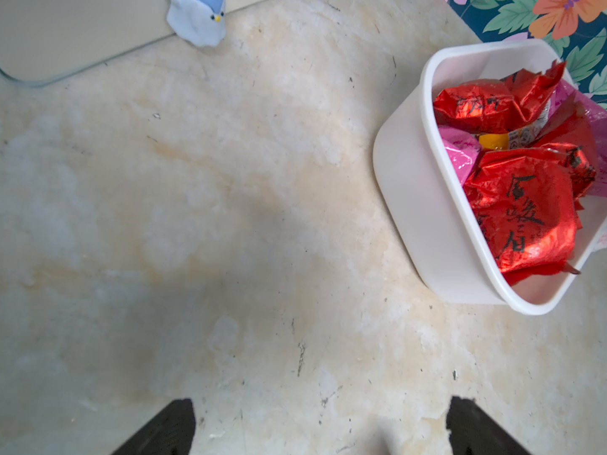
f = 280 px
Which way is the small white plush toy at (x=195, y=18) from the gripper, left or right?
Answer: Pretty sure it's left.
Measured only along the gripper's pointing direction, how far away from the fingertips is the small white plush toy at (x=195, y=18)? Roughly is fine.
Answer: That'd be 0.11 m.
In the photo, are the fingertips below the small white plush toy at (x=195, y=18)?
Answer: Yes.
